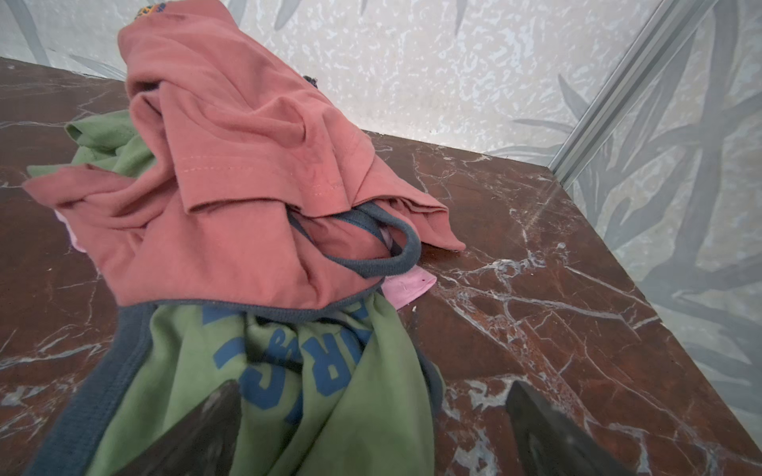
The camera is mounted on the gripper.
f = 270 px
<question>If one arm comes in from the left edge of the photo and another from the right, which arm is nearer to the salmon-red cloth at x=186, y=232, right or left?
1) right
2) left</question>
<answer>2) left</answer>
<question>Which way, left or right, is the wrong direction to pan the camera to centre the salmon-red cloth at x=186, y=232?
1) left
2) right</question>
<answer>2) right</answer>
